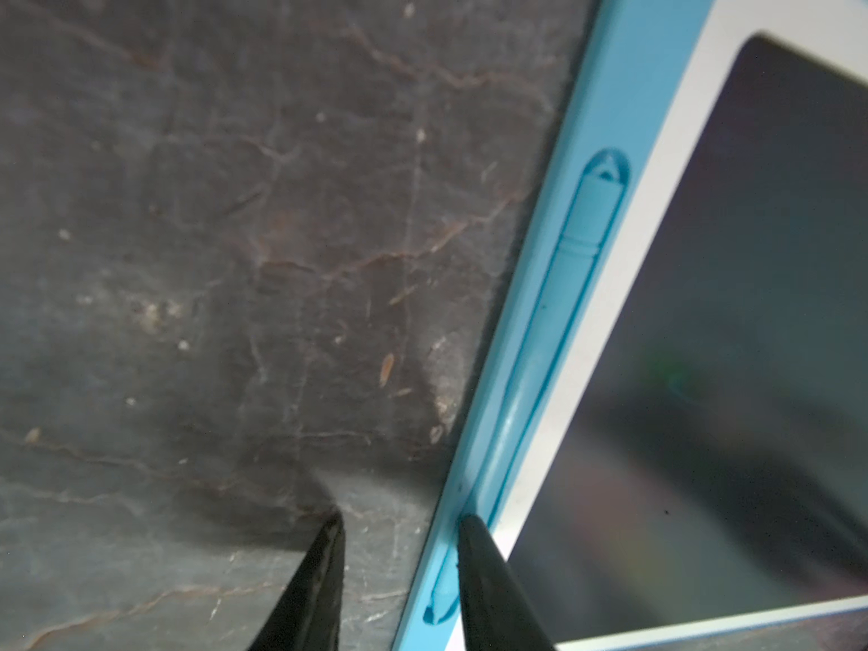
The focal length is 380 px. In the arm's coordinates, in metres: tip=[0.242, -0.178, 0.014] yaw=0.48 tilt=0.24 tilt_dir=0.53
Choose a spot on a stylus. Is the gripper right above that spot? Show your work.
Stylus: pixel (571, 281)
Where the gripper would land: (392, 530)
Gap right in the picture ≈ 0.036 m
Gap up in the picture ≈ 0.062 m
Picture right, in the arm's axes = (cos(yaw), sin(yaw)) = (cos(0.48), sin(0.48)) = (0.887, 0.462)
Picture up, in the arm's axes = (-sin(yaw), cos(yaw)) = (-0.462, 0.887)
Move = gap right × picture right + gap up × picture up = 0.036 × (0.887, 0.462) + 0.062 × (-0.462, 0.887) = (0.003, 0.072) m
Goal = tip + move = (0.242, -0.178) + (0.003, 0.072) = (0.245, -0.106) m
Distance to move = √(0.003² + 0.072²) = 0.072 m
Lined up (within 0.02 m)? 0.072 ≥ 0.02, so no
